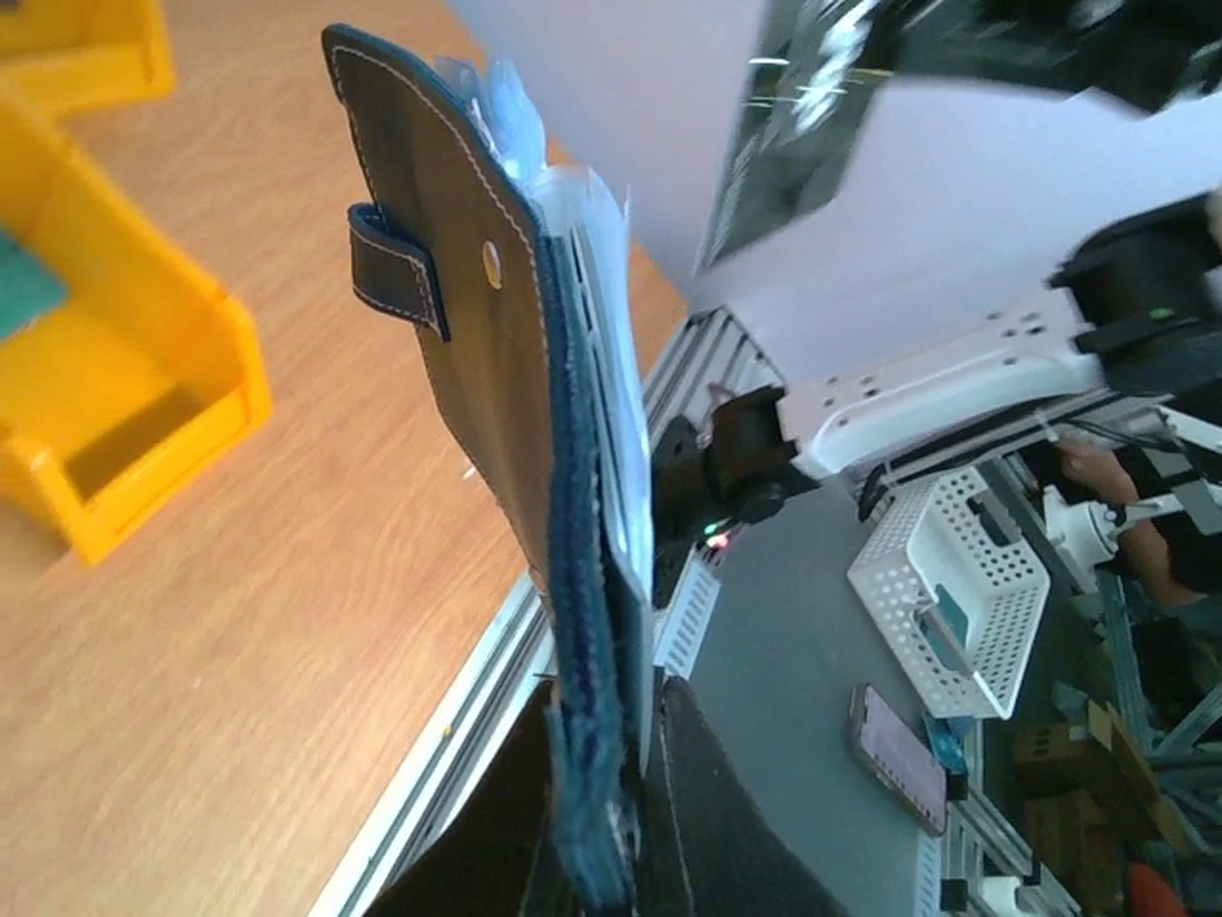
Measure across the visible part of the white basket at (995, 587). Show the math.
Real span ≈ 25.1 cm
Opposite edges: (897, 493), (1018, 690)
Apparent span = √((1018 − 897)² + (690 − 493)²) = 231 px
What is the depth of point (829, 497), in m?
0.869
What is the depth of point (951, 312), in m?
0.781
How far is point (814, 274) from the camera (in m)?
0.812
